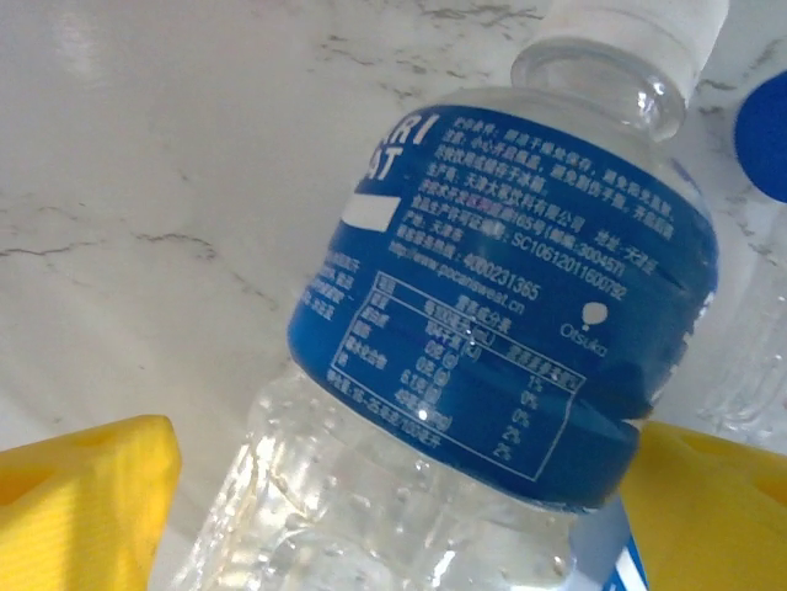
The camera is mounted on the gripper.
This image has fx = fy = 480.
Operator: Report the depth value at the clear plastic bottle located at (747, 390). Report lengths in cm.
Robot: 13.4
